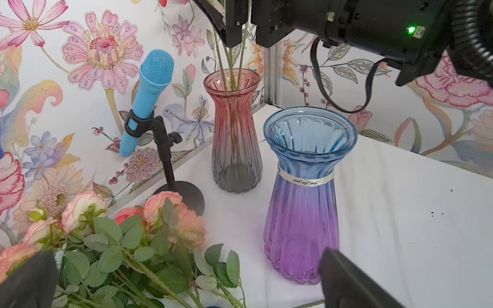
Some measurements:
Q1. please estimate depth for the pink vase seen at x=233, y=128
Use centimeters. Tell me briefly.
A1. From the lens, the pink vase seen at x=233, y=128 is about 49.7 cm away.

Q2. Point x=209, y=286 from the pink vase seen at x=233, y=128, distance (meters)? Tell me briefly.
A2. Point x=209, y=286 and the pink vase seen at x=233, y=128 are 0.237 m apart.

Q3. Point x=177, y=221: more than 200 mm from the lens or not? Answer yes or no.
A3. yes

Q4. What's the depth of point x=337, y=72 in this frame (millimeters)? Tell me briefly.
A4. Measured from the camera, point x=337, y=72 is 744 mm away.

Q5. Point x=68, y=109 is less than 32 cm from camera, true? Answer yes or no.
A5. no

